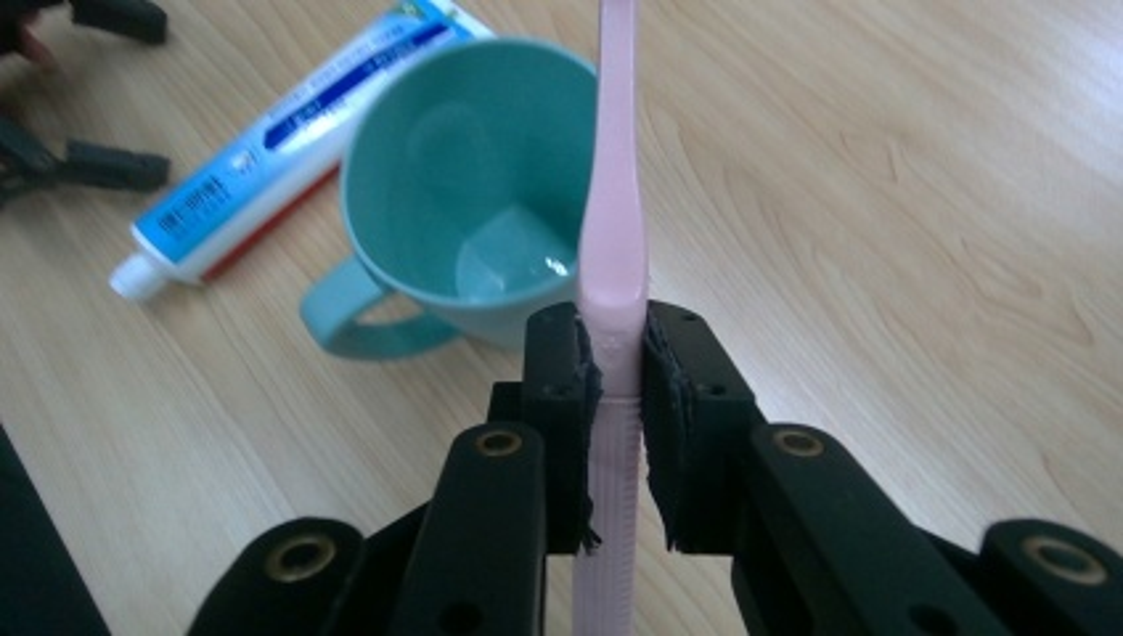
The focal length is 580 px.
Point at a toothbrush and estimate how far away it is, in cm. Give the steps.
Pixel: (613, 242)
Opposite edges: (580, 317), (643, 318)
Span in pixels = √((643 - 580)² + (318 - 317)²) = 63 px
Real span ≈ 1.1 cm
Depth = focal length · real span / span in pixels = 580 · 1.1 / 63 = 10.1 cm
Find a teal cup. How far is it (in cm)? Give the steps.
Pixel: (470, 152)
Opposite edges: (431, 347), (473, 42)
Span in pixels = √((473 - 431)² + (347 - 42)²) = 308 px
Real span ≈ 11.3 cm
Depth = focal length · real span / span in pixels = 580 · 11.3 / 308 = 21.3 cm
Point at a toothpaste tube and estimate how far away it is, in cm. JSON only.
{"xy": [205, 223], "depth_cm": 25.2}
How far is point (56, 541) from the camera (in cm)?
25.4
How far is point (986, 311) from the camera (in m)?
0.238
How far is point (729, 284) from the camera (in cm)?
25.2
